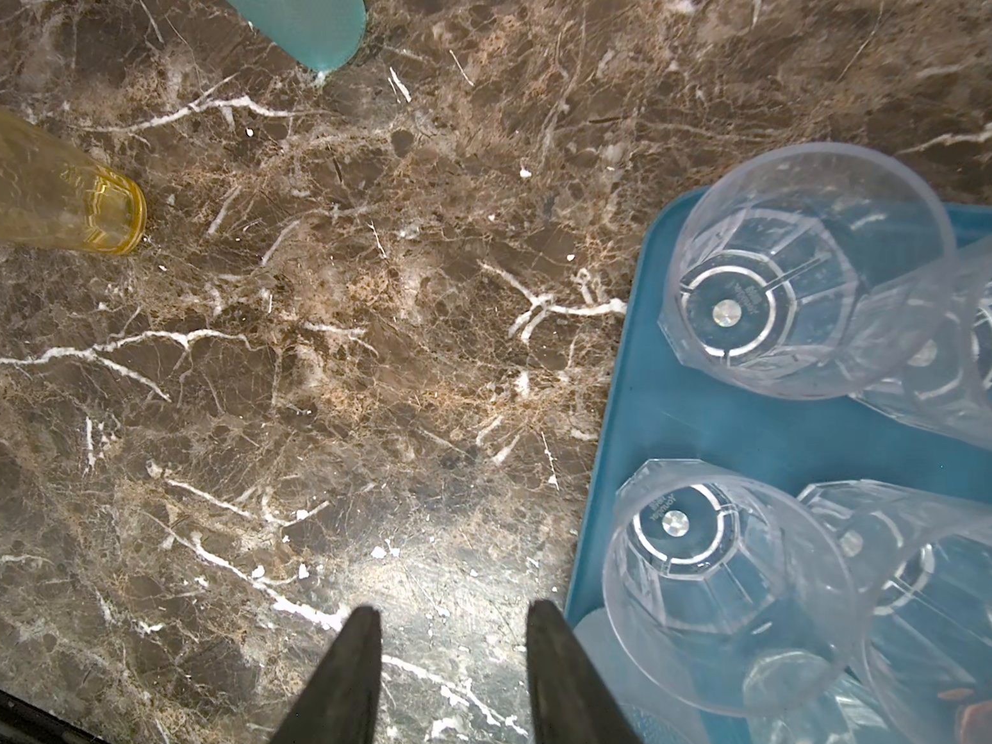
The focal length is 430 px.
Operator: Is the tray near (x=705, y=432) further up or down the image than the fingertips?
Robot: up
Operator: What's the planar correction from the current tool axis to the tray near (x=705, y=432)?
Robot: 13.9 centimetres right / 4.3 centimetres down
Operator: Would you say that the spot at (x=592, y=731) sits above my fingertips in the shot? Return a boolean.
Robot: false
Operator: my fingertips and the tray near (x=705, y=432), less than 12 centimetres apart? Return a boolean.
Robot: false
